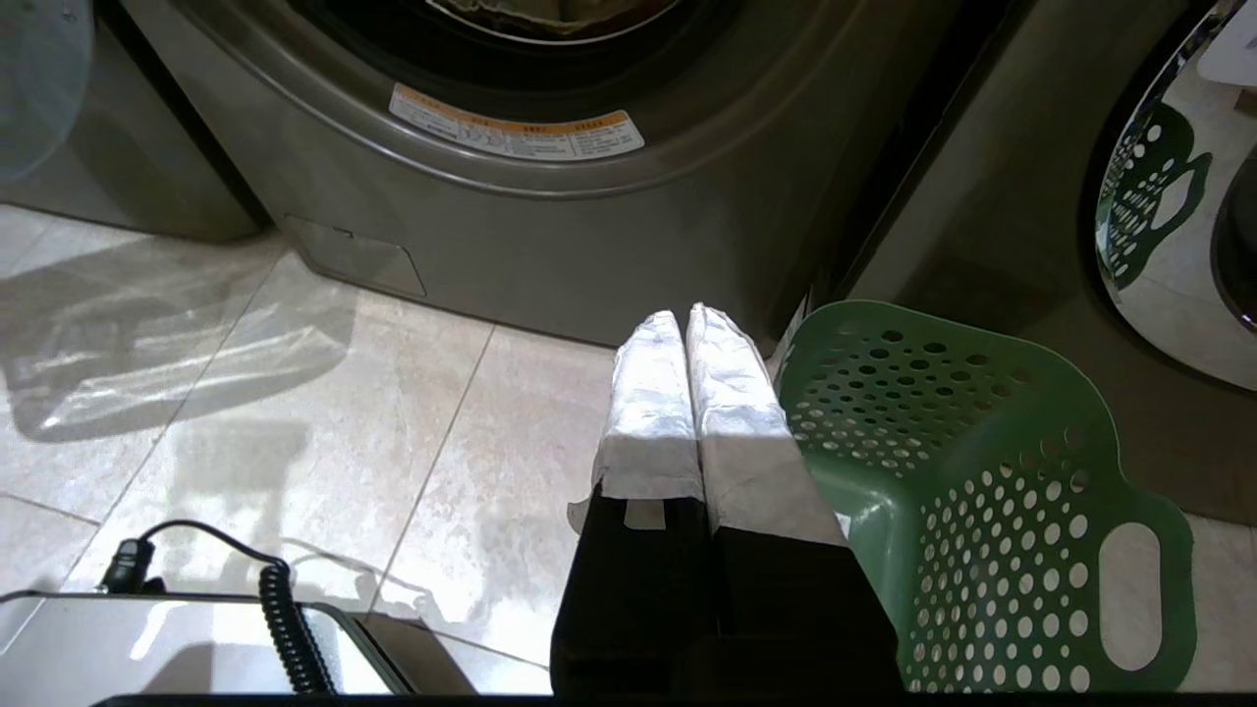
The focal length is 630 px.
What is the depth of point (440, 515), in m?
0.770
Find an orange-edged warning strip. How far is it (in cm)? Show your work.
Location: (515, 133)
Endpoints: (391, 112), (644, 144)
Apparent span = sqrt((644 - 391)^2 + (144 - 112)^2) = 255 px
Real span ≈ 24.7 cm
Depth = focal length * real span / apparent span = 630 * 24.7 / 255 = 61.0 cm
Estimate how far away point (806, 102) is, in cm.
45.7
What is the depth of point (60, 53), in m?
0.485
